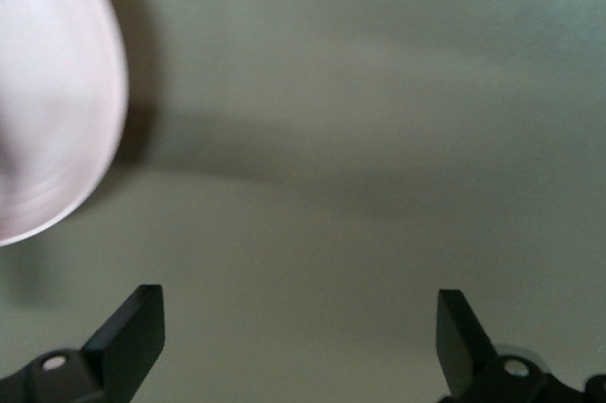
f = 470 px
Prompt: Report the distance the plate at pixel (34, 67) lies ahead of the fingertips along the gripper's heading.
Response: Estimated 7.2 centimeters.

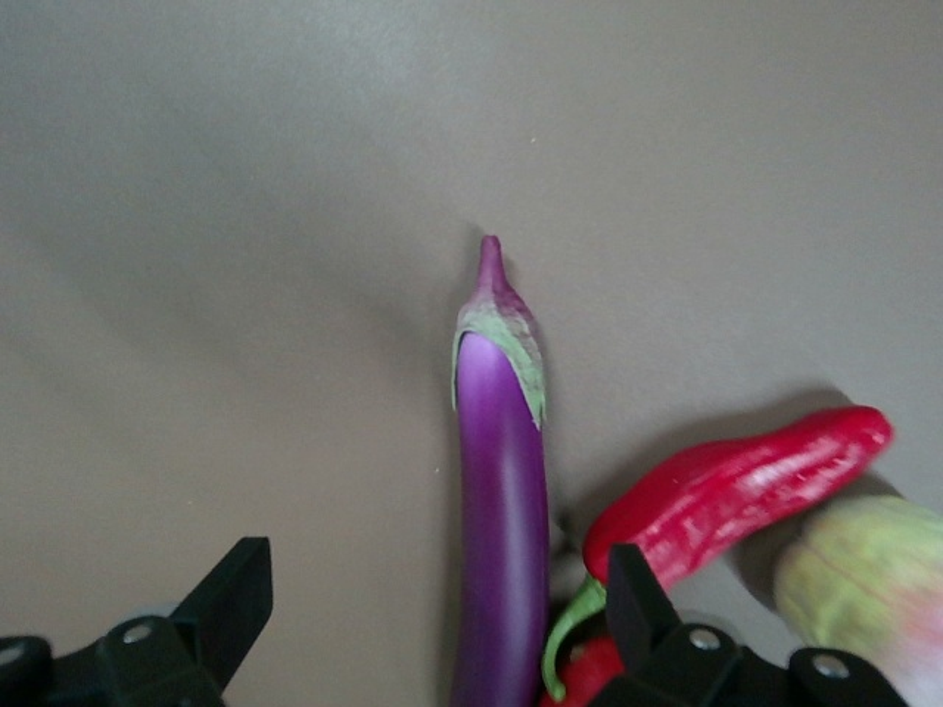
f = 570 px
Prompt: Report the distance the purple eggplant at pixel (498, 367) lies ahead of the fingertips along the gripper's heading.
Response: Estimated 6.4 centimeters.

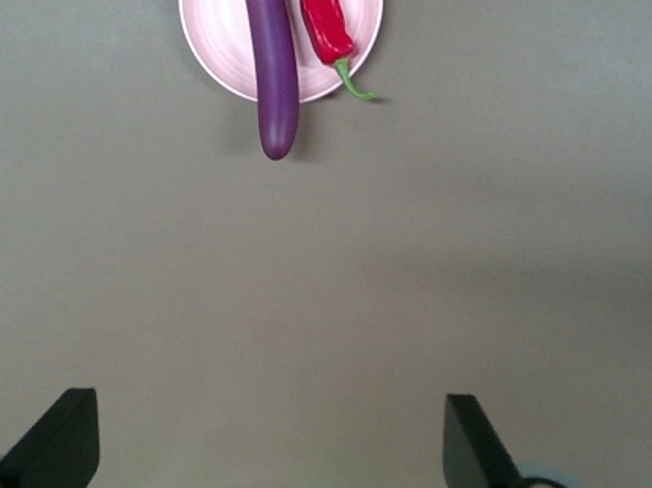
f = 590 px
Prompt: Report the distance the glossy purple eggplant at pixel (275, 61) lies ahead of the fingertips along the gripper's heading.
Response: Estimated 39.9 centimeters.

